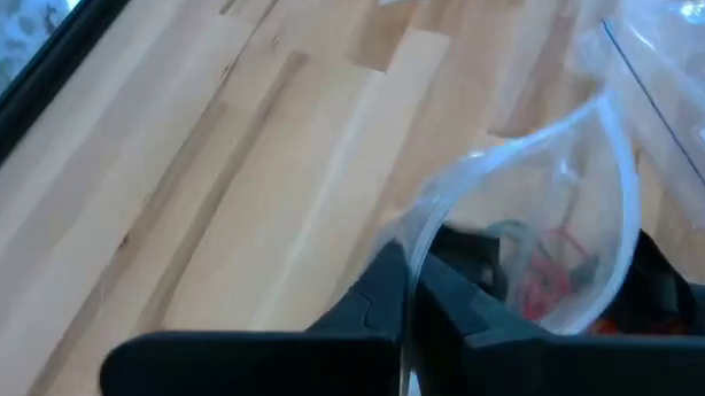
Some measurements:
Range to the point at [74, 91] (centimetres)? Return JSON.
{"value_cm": 33.7}
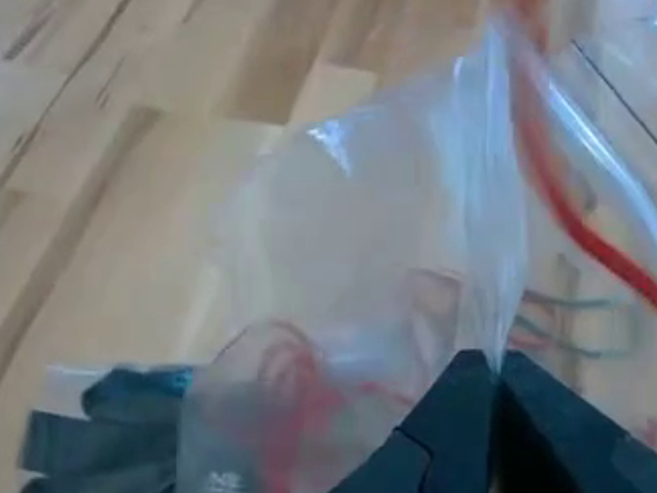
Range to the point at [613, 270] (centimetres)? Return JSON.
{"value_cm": 30.6}
